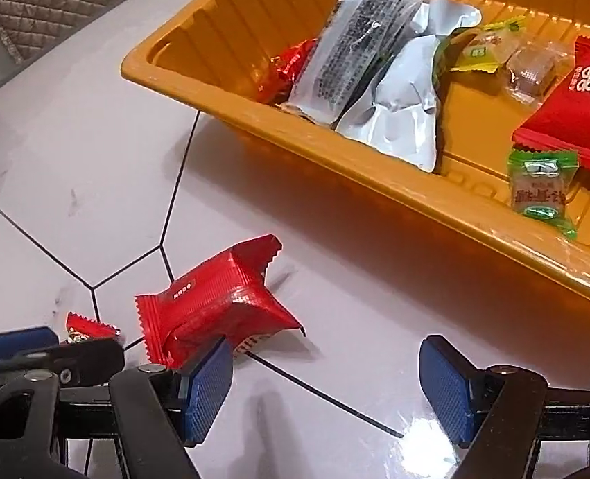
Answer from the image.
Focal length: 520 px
**Question:** How far does the spot at (x=228, y=414) lie from the point of view of this shot? Answer in mm. Number only.
**Answer:** 194

**Question:** distance from camera to the spot at (x=466, y=178)? Answer in mm. Number only.
**Answer:** 211

**Question:** If you stretched a string from the spot at (x=282, y=217) straight to the spot at (x=233, y=425), how long would it be? Answer in mm. Number only.
**Answer:** 97

**Question:** I'd like the distance from the camera to the spot at (x=259, y=440). Answer in mm. Number only.
**Answer:** 184

**Question:** What is the depth value of the spot at (x=233, y=425)? Answer in mm. Number only.
**Answer:** 191

